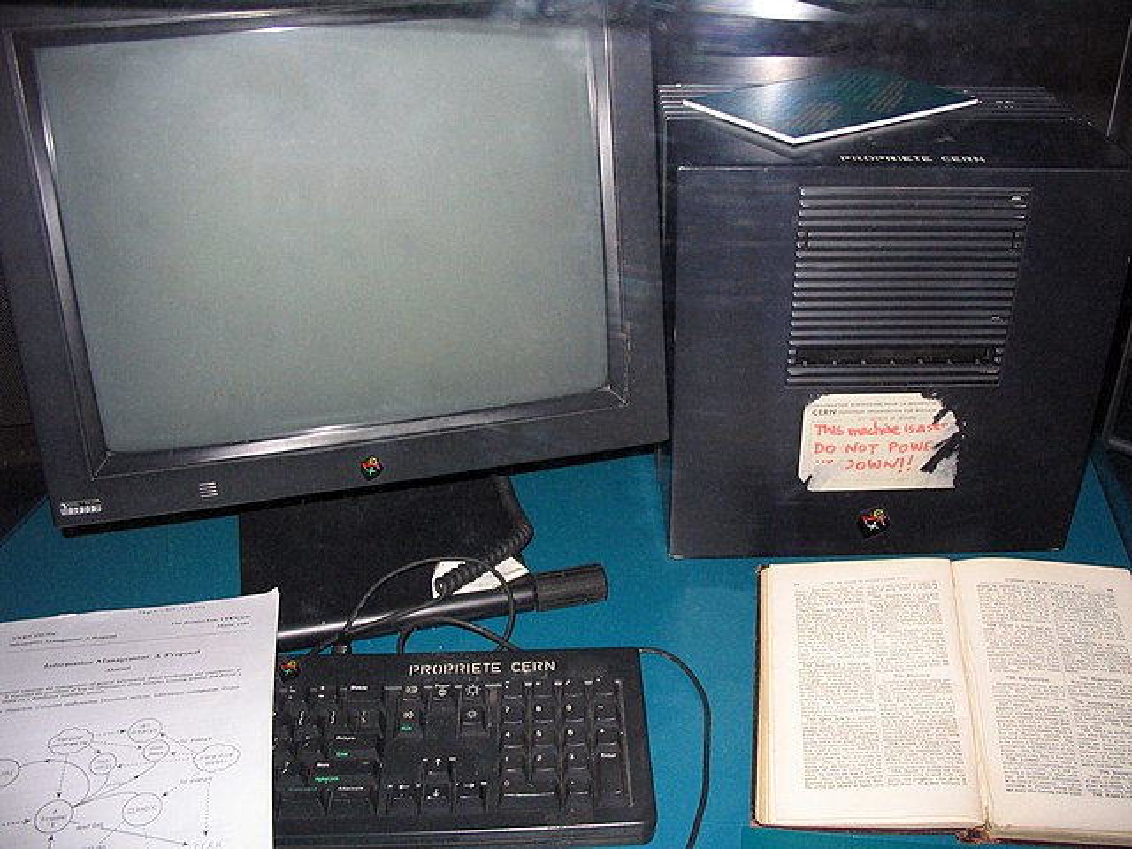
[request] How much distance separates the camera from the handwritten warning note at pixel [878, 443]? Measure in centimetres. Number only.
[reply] 127
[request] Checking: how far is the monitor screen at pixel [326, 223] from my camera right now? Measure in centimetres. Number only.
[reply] 117
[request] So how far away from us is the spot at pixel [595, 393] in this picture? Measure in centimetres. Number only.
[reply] 127
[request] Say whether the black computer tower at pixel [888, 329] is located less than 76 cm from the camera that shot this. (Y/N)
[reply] N
